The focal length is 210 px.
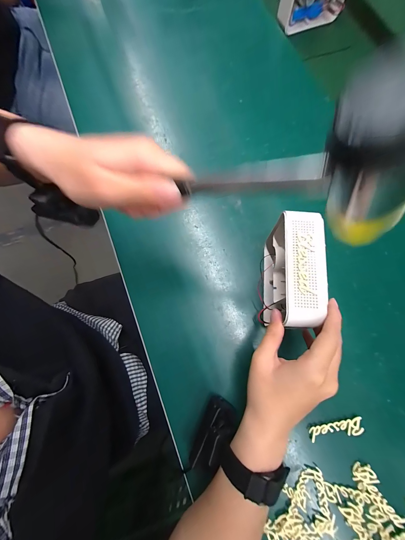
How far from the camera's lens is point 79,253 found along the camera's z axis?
1.250m

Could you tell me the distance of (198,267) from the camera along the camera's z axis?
0.319 metres

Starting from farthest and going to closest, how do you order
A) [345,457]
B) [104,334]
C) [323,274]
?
[104,334] > [345,457] > [323,274]

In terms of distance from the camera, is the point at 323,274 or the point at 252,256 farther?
the point at 252,256

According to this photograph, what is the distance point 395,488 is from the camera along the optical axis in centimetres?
21.9

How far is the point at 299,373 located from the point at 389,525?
0.235m

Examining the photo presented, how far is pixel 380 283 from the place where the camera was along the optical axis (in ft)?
0.975

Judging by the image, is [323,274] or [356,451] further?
[356,451]

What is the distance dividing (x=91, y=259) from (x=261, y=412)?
50.91 inches

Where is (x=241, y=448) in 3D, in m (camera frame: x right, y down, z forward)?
(0.037, 0.170, 0.188)

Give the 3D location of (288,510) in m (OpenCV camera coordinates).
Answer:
(0.099, 0.276, 0.221)

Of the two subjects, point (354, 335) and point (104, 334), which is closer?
point (354, 335)

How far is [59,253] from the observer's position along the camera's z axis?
1.283m

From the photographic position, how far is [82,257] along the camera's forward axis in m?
1.254

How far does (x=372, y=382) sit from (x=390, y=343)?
0.195ft

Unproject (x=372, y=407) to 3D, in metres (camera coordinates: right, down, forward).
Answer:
(0.216, 0.175, 0.248)

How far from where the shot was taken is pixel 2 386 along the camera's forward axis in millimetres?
151

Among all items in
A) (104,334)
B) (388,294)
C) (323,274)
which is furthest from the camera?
(104,334)

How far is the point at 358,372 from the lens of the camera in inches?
10.31

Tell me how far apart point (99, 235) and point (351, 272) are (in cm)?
125.9

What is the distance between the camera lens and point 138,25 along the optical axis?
0.509 meters

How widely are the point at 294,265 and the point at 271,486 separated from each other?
0.200 meters

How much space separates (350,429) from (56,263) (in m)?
1.506
